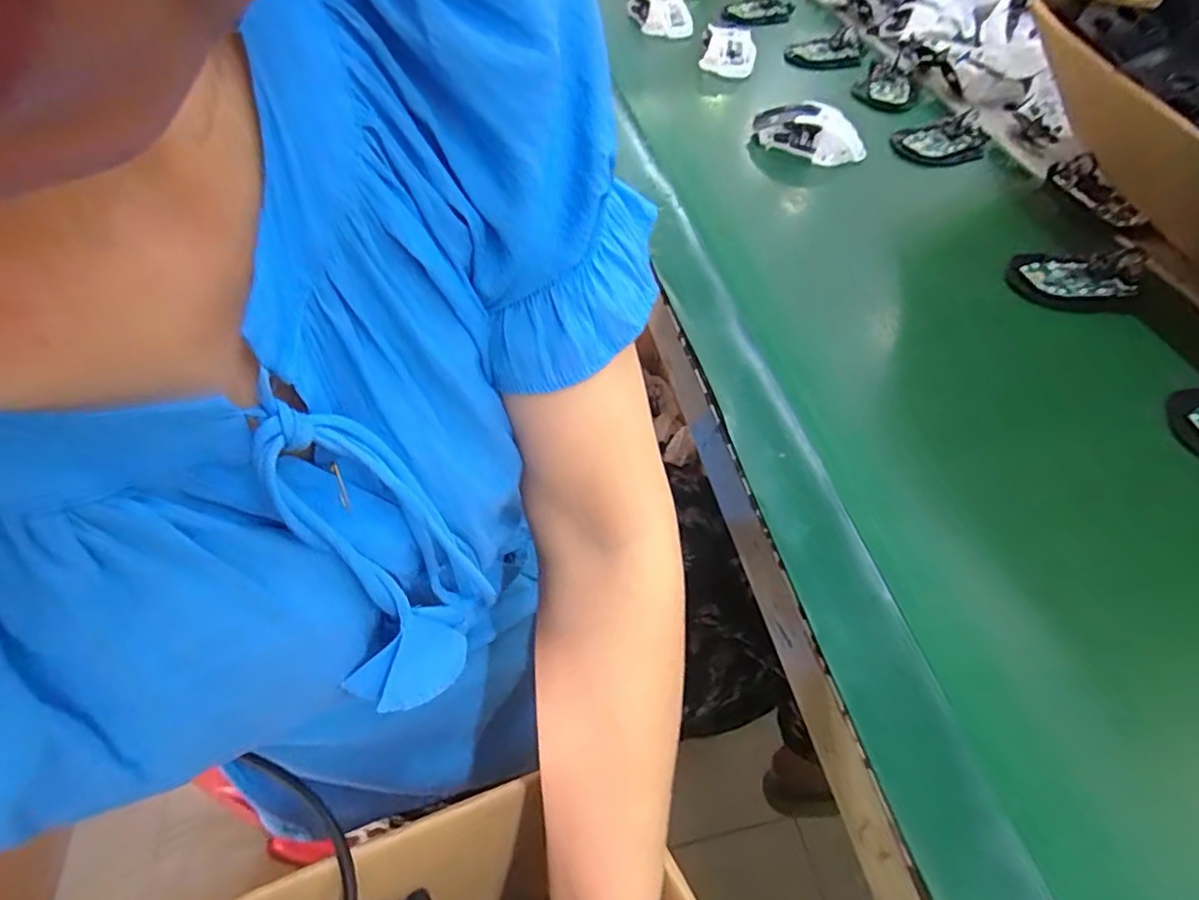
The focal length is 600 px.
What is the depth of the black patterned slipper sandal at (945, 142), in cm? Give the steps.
Endpoints: (894, 153), (981, 127)
Physical size ≈ 10.0 cm
Size in the image = √((981 − 894)² + (153 − 127)²) = 91 px
Depth = focal length × physical size ÷ size in the image = 600 × 10.0 ÷ 91 = 65.9 cm
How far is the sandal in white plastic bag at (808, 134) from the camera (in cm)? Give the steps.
Endpoints: (753, 118), (867, 154)
Physical size ≈ 12.3 cm
Size in the image = √((867 − 753)² + (154 − 118)²) = 120 px
Depth = focal length × physical size ÷ size in the image = 600 × 12.3 ÷ 120 = 61.5 cm
